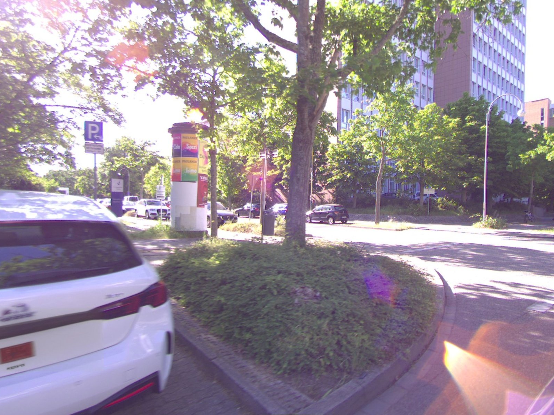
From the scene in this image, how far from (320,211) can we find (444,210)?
401 inches

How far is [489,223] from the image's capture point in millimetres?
20761

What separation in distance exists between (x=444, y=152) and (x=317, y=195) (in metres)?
16.7

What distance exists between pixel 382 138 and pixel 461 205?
11.5 meters

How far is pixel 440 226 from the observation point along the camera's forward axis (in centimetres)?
2144

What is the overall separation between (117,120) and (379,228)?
1556cm

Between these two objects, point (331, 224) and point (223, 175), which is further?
point (223, 175)

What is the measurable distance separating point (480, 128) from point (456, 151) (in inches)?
134

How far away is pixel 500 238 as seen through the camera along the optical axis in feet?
49.0

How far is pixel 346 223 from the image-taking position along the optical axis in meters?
23.7

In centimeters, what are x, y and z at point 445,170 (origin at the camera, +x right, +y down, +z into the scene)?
(1203, -257, 2405)

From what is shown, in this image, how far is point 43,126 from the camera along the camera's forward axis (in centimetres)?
1607

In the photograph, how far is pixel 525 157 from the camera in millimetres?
24348

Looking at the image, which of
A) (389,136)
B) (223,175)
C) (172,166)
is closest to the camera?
(172,166)

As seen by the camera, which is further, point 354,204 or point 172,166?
point 354,204

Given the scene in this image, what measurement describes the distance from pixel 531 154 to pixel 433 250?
19.3 m

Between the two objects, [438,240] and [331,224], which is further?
[331,224]

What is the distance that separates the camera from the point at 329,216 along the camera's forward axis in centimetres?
2571

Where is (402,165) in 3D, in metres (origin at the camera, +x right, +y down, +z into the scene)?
(9.71, -3.13, 26.15)

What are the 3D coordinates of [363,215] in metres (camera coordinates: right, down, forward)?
(7.46, 0.63, 29.17)

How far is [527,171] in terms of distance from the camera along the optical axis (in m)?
27.6

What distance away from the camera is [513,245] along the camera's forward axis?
489 inches

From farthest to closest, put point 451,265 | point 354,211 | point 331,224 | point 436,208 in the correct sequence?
point 354,211, point 436,208, point 331,224, point 451,265
